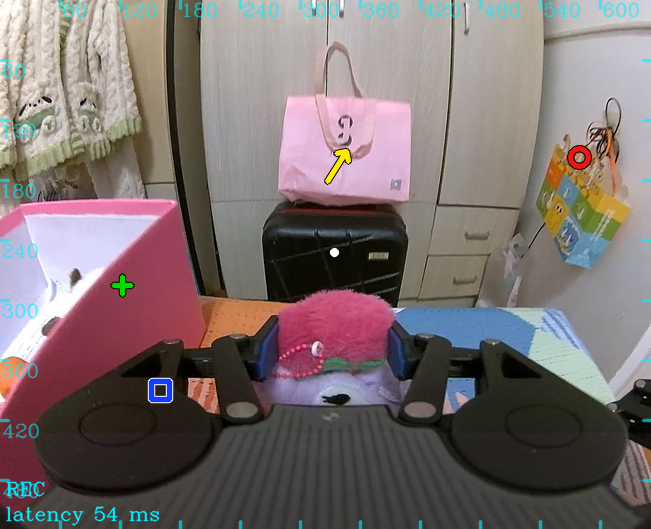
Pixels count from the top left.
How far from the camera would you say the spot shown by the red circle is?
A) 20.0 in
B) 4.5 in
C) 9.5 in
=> A) 20.0 in
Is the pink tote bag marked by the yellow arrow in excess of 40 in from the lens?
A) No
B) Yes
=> A) No
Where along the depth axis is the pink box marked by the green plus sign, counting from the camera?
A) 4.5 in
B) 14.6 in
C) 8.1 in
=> A) 4.5 in
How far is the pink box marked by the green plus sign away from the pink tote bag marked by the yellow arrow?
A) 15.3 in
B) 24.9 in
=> B) 24.9 in
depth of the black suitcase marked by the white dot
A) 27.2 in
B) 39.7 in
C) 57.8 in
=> A) 27.2 in
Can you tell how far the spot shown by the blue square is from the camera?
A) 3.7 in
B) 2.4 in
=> B) 2.4 in
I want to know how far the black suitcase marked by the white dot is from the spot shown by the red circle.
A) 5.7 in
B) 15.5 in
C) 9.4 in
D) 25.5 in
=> D) 25.5 in
